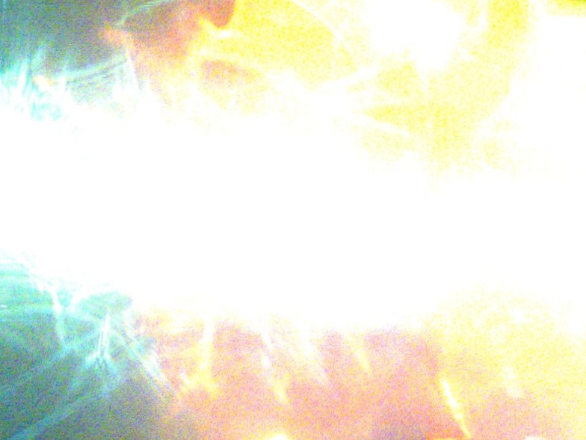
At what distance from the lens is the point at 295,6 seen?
47.3 m

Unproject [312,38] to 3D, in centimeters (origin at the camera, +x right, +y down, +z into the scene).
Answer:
(35, -332, 4734)

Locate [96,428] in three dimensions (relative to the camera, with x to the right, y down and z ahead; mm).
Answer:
(-1206, 1267, 15736)

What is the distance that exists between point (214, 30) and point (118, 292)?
936 cm

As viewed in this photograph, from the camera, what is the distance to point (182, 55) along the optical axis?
155 feet

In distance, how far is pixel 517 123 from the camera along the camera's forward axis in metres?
73.3

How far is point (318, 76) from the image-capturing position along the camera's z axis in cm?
4740

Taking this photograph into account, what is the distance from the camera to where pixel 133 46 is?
47132 mm

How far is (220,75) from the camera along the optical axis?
155 ft

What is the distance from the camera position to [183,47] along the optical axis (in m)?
39.1

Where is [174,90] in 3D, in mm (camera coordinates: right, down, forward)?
(-2178, -2355, 47300)

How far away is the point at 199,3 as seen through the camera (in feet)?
128

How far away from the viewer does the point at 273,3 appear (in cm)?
4722
